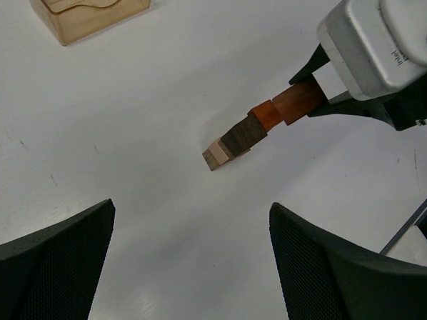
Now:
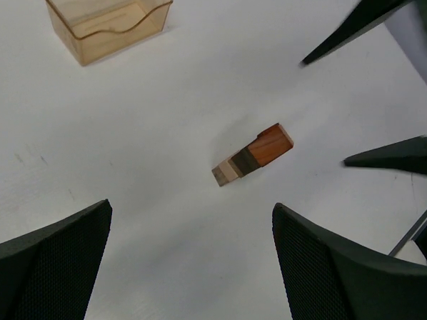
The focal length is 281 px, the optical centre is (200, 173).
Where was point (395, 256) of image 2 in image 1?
[397, 241]
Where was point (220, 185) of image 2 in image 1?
[212, 169]
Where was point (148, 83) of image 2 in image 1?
[135, 63]
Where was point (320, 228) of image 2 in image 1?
on the gripper
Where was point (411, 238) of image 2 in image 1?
[414, 224]
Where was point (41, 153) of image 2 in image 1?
[20, 138]
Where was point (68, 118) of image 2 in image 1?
[49, 101]
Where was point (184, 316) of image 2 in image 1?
[174, 305]
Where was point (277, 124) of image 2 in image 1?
[268, 101]
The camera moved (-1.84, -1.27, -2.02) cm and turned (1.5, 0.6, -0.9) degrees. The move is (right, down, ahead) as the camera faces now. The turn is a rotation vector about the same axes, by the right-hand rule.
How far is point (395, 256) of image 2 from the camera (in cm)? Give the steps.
In image 1: (397, 241)
Lens distortion: small
Without the rotation = (397, 241) rotated by (-1.5, -0.6, 0.9) degrees = (393, 251)
Parallax in y = 251 − 256 = -5 px, too small to triangulate
Depth by eye ≈ 50.5 cm
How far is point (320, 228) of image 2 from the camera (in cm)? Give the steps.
In image 1: it moves with the camera, so can't triangulate
Depth by eye ≈ 10.2 cm
